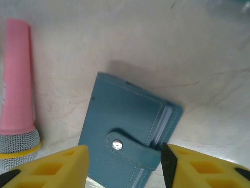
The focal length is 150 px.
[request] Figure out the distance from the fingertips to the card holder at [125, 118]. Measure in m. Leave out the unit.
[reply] 0.041
